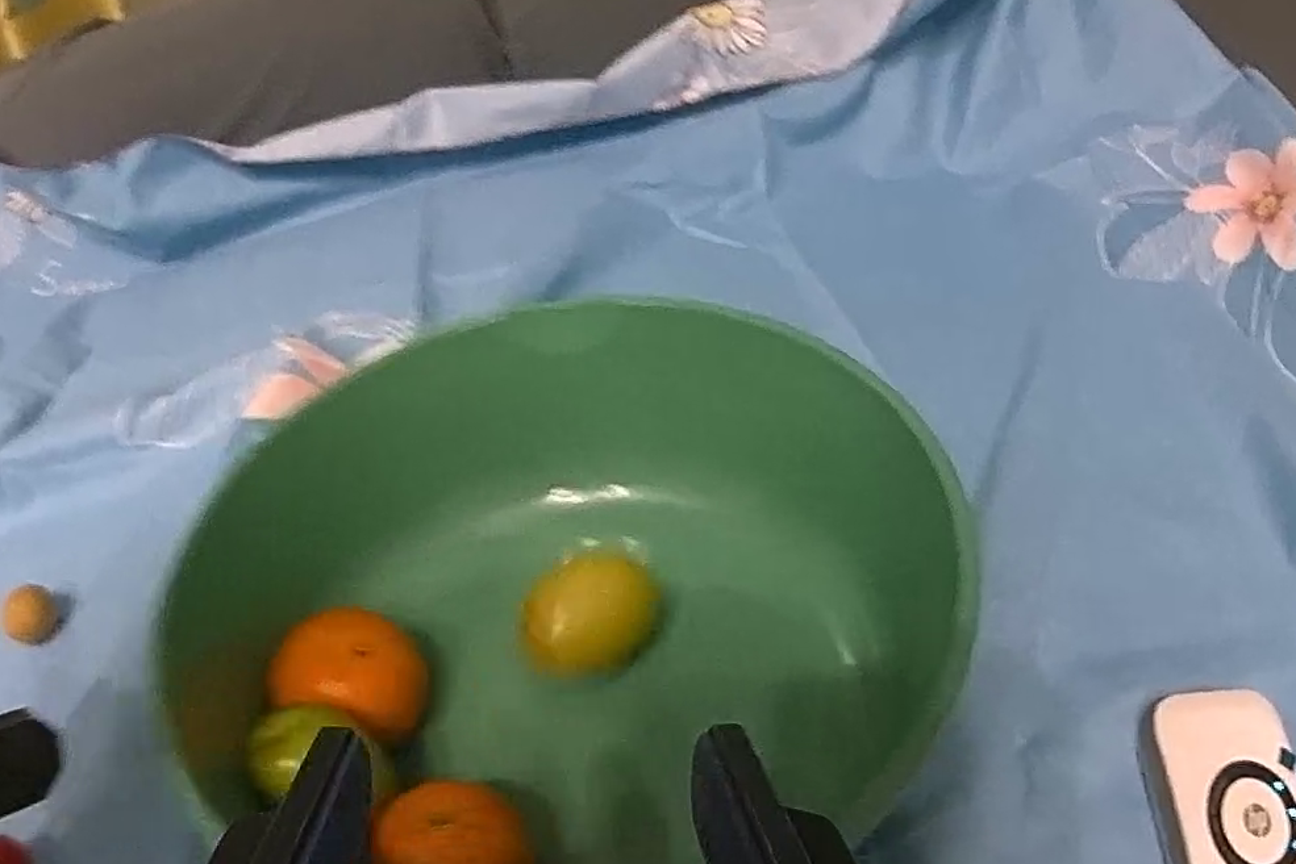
For the small tan ball-shaped fruit @ (26, 616) to get to the blue floral cloth @ (991, 170), it must be dragged across the image to the right.
toward the blue floral cloth @ (991, 170), the camera-relative depth direction for the yellow-green fruit @ (590, 609): farther
Since the blue floral cloth @ (991, 170) won't move, the green bowl @ (794, 508) must go to the right in the image to meet it.
Pushing the blue floral cloth @ (991, 170) to the green bowl @ (794, 508) moves it, in depth from the camera, closer
To reach the small tan ball-shaped fruit @ (26, 616), the green fruit @ (282, 739) would have to move horizontally in the image, toward the left.
